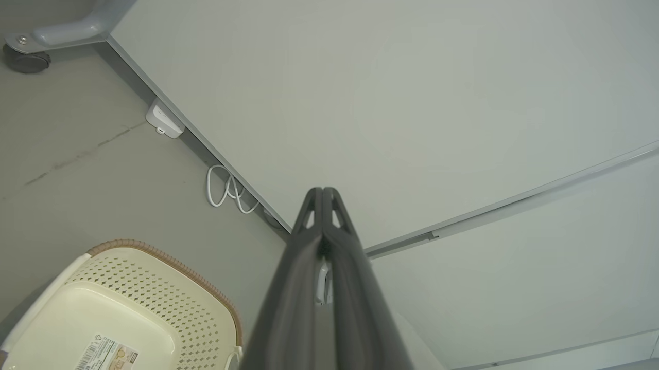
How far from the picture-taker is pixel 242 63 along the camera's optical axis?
1.943 ft

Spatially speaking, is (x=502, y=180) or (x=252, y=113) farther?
(x=502, y=180)

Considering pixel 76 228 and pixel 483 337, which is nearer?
pixel 76 228

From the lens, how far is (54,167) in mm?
438

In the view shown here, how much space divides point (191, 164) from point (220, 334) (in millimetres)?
471

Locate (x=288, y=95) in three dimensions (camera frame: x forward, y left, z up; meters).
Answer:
(0.630, 0.103, 0.204)

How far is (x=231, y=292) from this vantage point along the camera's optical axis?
658 mm

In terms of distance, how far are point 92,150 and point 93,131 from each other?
0.05 metres

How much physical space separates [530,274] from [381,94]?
3.130ft

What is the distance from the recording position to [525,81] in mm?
578

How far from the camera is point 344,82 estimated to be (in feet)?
1.99

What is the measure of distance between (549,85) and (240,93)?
74.7 centimetres

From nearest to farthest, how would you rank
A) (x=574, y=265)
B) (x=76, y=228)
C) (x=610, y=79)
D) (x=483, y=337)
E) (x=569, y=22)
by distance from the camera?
(x=76, y=228) → (x=569, y=22) → (x=610, y=79) → (x=574, y=265) → (x=483, y=337)

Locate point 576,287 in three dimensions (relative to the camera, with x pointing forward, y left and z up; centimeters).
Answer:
(99.6, -102.5, -46.2)

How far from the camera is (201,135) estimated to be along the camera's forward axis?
70.2cm

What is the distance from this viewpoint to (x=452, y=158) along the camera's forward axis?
704 millimetres

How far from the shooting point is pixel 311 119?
26.05 inches

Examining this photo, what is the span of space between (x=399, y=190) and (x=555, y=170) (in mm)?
444

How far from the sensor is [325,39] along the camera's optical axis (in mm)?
555

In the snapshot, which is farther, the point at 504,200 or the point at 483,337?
the point at 483,337

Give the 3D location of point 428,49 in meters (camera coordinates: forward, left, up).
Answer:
(0.556, -0.219, 0.286)

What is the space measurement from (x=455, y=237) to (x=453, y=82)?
1.770ft

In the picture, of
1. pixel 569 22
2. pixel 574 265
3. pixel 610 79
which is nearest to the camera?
pixel 569 22
